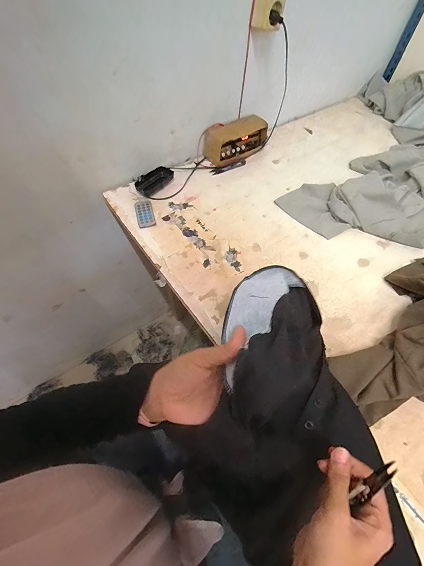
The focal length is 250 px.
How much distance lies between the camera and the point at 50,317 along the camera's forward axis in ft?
2.935

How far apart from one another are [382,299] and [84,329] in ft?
3.434

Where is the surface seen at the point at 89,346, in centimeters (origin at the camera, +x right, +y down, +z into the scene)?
(-55.2, 28.5, 112.9)

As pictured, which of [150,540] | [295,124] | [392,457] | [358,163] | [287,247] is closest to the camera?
[150,540]

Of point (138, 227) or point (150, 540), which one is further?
point (138, 227)

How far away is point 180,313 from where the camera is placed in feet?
3.994

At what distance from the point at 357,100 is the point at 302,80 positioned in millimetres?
310

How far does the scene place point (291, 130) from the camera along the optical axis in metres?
0.832

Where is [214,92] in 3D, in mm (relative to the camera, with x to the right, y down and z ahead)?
(7, -486, 642)

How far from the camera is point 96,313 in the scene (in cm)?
102.6

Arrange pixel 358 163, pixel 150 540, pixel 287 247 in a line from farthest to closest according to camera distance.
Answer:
pixel 358 163
pixel 287 247
pixel 150 540

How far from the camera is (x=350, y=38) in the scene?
2.617 ft

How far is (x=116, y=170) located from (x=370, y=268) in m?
0.661

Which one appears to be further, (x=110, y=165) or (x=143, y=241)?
(x=110, y=165)

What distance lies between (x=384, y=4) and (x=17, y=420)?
1354mm

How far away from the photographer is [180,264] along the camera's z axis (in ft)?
1.771

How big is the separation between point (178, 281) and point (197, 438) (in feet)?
1.065

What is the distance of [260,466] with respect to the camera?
0.305 m

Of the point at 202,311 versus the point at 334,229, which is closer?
the point at 202,311

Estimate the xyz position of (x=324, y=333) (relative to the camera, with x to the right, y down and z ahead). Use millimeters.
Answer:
(206, 92, 460)

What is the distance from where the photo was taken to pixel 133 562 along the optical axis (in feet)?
0.674

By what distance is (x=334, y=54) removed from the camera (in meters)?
0.809

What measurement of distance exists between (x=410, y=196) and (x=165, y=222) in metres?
0.605
